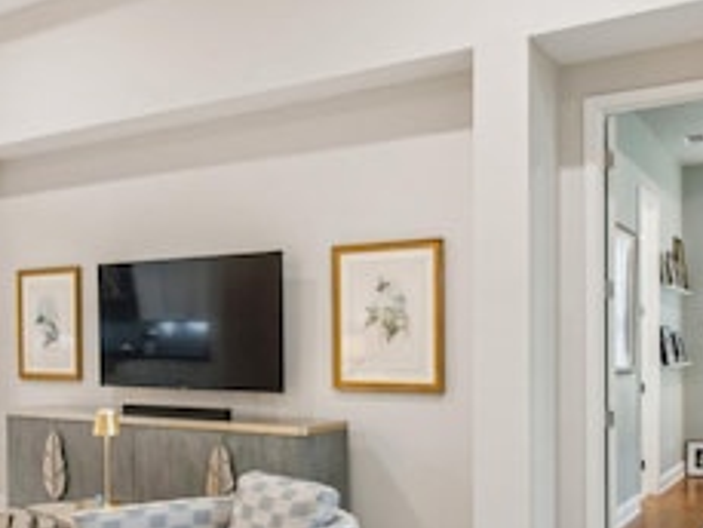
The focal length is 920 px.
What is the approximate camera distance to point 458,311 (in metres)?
4.95

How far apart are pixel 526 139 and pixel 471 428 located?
4.73 feet

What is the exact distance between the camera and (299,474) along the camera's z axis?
4825 mm

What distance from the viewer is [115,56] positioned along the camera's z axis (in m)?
5.72

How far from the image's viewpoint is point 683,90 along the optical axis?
474 cm

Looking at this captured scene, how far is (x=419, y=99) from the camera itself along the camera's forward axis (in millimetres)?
5168

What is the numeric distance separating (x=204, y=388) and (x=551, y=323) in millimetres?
2032

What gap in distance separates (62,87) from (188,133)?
35.2 inches

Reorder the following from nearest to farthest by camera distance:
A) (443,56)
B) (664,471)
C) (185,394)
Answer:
(443,56)
(185,394)
(664,471)

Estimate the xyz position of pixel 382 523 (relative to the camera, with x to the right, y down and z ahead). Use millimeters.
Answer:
(152, 1427, 5082)

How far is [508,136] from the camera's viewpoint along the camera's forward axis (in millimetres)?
4535

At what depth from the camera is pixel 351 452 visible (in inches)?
204

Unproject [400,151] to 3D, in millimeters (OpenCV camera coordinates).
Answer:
(226, -586, 5195)

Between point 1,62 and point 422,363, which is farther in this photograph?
point 1,62

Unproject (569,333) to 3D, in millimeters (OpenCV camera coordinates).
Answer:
(1041, 362, 4889)

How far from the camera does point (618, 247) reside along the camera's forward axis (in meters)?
6.51

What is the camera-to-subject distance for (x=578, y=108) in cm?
498

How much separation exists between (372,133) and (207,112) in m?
1.04

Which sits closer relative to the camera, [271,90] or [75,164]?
[271,90]

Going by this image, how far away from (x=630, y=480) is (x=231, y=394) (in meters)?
3.09

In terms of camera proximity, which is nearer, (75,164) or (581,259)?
(581,259)

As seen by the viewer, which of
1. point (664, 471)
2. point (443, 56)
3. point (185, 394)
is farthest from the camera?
point (664, 471)

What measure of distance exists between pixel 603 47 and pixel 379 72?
1.04 metres
